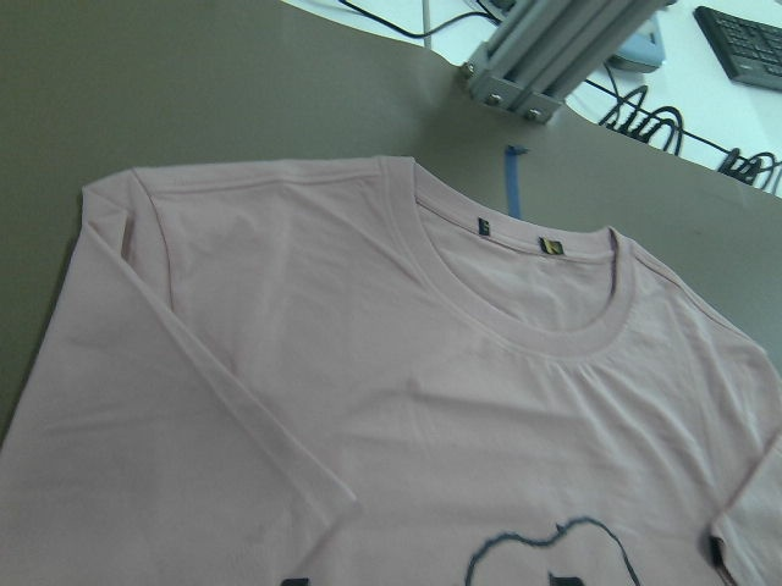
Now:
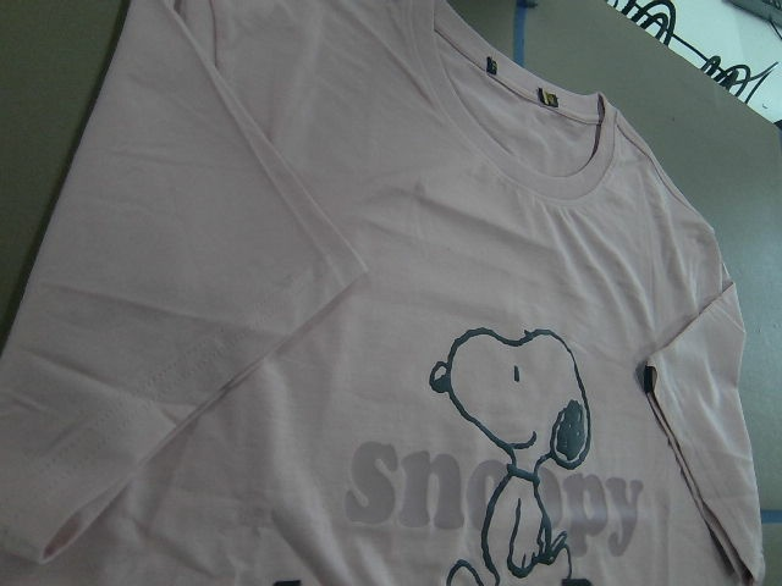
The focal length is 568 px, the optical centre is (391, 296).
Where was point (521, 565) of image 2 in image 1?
out of view
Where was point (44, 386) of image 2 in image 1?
out of view
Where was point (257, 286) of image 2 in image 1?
[225, 548]
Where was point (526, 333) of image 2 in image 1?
[557, 528]
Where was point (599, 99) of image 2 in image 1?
[610, 233]
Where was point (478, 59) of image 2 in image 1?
[468, 223]
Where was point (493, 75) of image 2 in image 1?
[486, 236]
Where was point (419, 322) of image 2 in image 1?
[425, 548]
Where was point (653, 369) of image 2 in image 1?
[719, 540]
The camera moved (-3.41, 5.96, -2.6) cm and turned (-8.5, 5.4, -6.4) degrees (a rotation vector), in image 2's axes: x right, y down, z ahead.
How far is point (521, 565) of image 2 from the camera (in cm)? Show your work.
In image 1: out of view, so can't triangulate
Depth by eye ≈ 29.4 cm
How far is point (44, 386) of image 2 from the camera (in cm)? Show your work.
In image 1: out of view, so can't triangulate
Depth by eye ≈ 19.6 cm
